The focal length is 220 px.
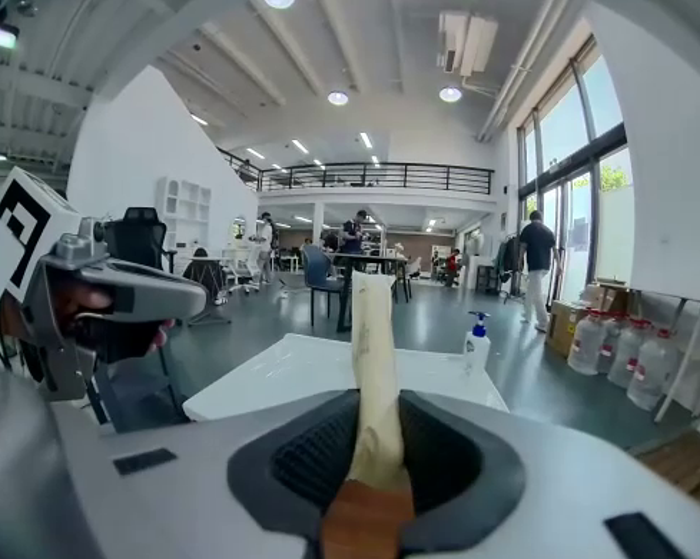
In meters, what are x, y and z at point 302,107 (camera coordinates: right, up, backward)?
(-1.737, 5.690, -6.175)

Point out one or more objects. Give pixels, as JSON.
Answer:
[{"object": "stick", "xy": [372, 369]}]

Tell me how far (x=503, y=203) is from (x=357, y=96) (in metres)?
5.449

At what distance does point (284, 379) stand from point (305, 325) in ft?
5.953

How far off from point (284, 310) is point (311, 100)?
278.99 inches

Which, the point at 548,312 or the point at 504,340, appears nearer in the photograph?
the point at 504,340

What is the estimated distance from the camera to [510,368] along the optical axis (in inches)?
51.33

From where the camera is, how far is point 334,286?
2102mm

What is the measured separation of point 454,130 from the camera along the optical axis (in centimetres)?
515.6

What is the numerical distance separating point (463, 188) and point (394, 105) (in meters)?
3.329

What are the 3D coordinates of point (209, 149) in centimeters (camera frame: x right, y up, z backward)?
(-278.7, 250.3, -357.1)

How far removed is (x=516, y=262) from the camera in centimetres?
351.8

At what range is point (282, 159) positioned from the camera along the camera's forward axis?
7119 millimetres

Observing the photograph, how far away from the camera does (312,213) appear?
673.2 centimetres

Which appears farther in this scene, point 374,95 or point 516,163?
point 374,95

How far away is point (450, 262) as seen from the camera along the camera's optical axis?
5.900m

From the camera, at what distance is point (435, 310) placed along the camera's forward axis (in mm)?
3009

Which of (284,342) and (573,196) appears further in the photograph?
(573,196)
